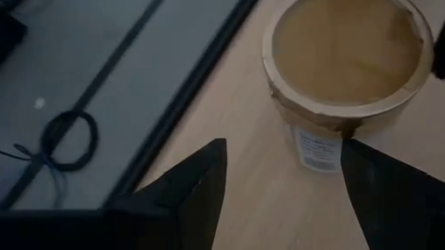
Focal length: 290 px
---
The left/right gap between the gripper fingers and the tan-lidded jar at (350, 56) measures 0.02m to the right.
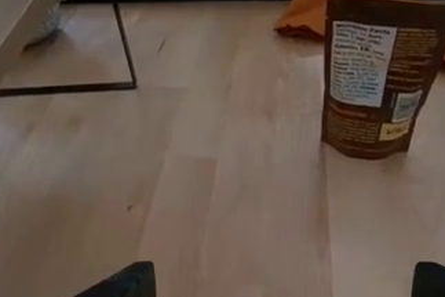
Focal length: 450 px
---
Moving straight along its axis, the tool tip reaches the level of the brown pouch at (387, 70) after 0.22m.
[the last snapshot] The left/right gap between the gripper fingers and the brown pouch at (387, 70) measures 0.09m to the right.
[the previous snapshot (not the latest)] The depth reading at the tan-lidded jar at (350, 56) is 0.10m.
